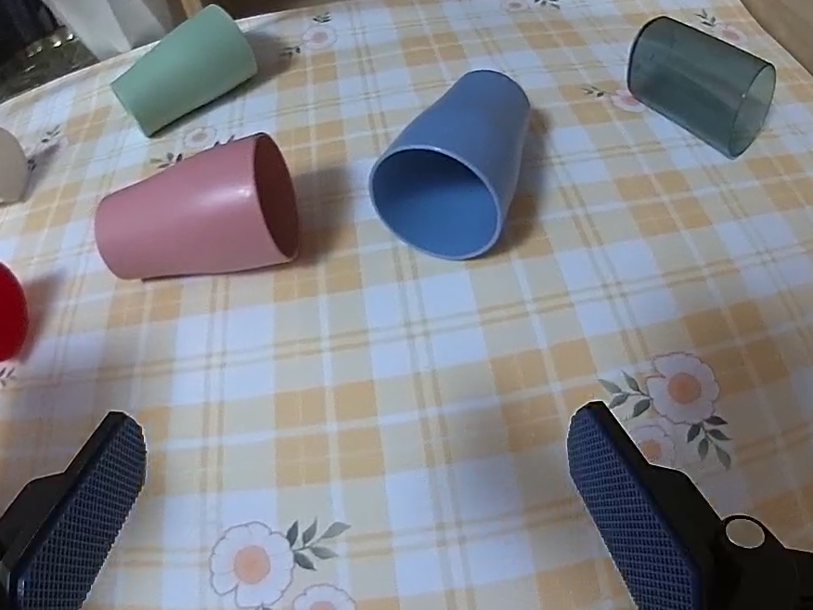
Q1. From this photo, how wide is the pink cup at (223,210) (mm)?
A1. I'd estimate 63 mm.

Q2. Find the true width of the blue cup at (445,181). [mm]
A2. I'd estimate 64 mm.

Q3. I'd like the distance from the camera to the pink cup at (223,210). [mm]
A3. Close to 280 mm.

Q4. What distance separates the blue cup at (445,181) from the camera (mm)?
A4. Estimated at 326 mm.

Q5. From the image, estimate how long the pink cup at (223,210) really is. [mm]
A5. About 118 mm, I think.

